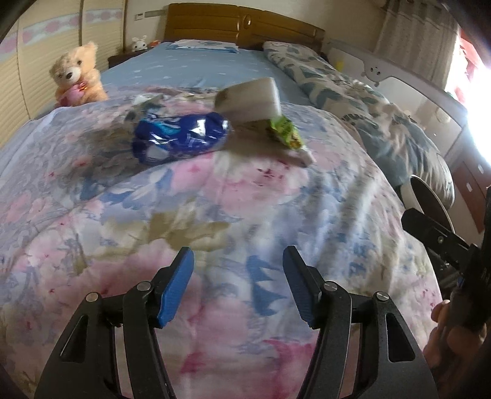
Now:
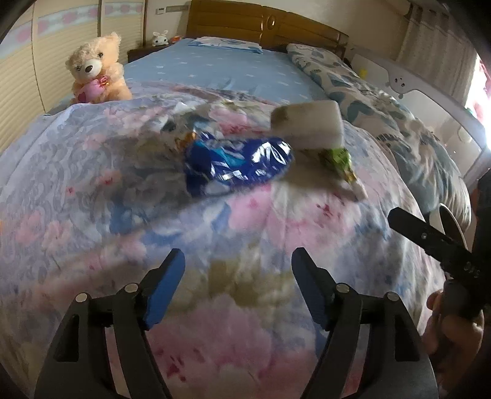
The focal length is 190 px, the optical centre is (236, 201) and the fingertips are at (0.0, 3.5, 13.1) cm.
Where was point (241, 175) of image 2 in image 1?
[178, 142]
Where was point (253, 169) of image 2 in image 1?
[189, 137]
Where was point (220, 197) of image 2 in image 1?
[165, 163]
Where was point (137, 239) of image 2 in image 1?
[96, 199]
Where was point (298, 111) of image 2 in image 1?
[238, 90]
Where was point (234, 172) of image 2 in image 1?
[172, 140]
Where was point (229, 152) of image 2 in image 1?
[167, 124]
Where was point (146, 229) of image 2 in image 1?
[104, 191]
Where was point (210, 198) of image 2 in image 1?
[157, 165]
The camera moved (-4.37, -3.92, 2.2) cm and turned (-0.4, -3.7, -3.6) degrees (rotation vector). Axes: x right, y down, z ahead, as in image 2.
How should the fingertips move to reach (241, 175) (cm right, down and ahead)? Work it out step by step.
In image 1: (178, 142)
Lens distortion: too large to triangulate
Depth: about 14.5 cm
Right of the camera = (x - centre x) * depth / focal length = (241 - 236) * 14.5 / 190 = 0.4 cm
Down from the camera = (y - centre y) * depth / focal length = (175 - 201) * 14.5 / 190 = -2.0 cm
Offset = (right, down, depth) - fingertips = (0.4, -2.0, 14.5) - (0.0, 3.5, 13.1) = (0.4, -5.5, 1.4) cm
Between the fingers? no
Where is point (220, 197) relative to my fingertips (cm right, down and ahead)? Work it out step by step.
In image 1: (165, 163)
Lens distortion: too large to triangulate
Depth: about 16.3 cm
Right of the camera = (x - centre x) * depth / focal length = (220 - 236) * 16.3 / 190 = -1.4 cm
Down from the camera = (y - centre y) * depth / focal length = (197 - 201) * 16.3 / 190 = -0.3 cm
Offset = (right, down, depth) - fingertips = (-1.4, -0.3, 16.3) - (0.0, 3.5, 13.1) = (-1.4, -3.8, 3.2) cm
Between the fingers? no
